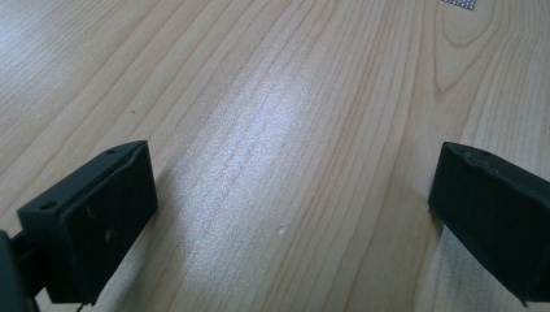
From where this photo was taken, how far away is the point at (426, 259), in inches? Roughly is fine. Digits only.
4
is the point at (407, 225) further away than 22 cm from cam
Nope
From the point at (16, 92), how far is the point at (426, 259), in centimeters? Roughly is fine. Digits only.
16
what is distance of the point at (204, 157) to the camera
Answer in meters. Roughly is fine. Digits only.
0.10
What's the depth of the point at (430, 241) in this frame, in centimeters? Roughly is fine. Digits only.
9
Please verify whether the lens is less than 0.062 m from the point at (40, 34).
Nope
